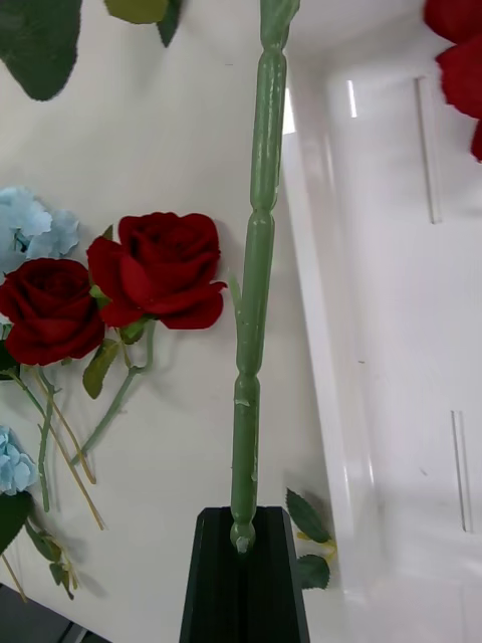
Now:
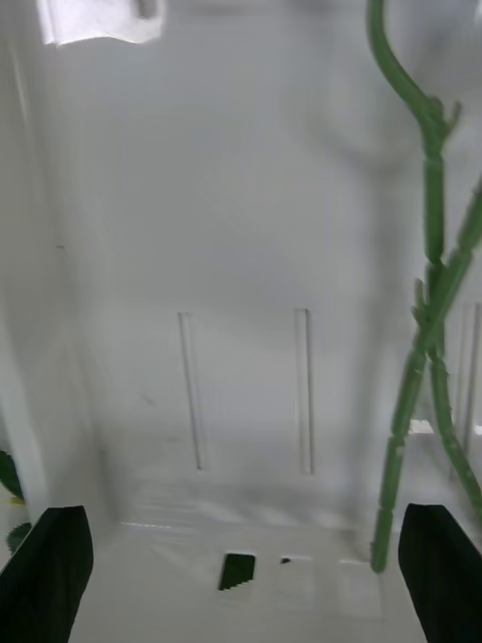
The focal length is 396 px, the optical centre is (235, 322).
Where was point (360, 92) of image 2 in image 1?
out of view
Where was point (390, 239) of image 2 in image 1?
out of view
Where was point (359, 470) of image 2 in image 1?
out of view
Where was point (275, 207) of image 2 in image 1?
out of view
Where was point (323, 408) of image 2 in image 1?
out of view
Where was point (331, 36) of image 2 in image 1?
out of view
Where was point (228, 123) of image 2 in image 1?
out of view
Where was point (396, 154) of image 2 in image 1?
out of view
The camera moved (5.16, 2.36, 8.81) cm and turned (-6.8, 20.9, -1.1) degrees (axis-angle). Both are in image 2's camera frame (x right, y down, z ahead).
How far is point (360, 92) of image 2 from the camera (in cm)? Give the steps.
Same point in image 1: out of view, so can't triangulate
Depth by eye: about 12.6 cm
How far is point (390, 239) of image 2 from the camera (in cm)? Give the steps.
Same point in image 1: out of view, so can't triangulate
Depth by eye: about 13.7 cm
